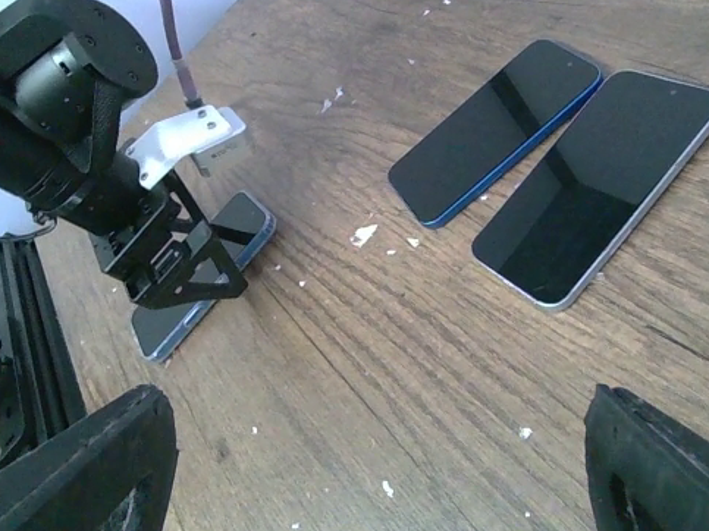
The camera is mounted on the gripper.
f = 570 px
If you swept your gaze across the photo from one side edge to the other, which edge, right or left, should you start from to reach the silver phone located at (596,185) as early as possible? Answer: right
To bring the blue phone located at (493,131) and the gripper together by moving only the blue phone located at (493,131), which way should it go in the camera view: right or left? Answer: left
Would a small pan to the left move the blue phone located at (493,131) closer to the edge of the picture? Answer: yes
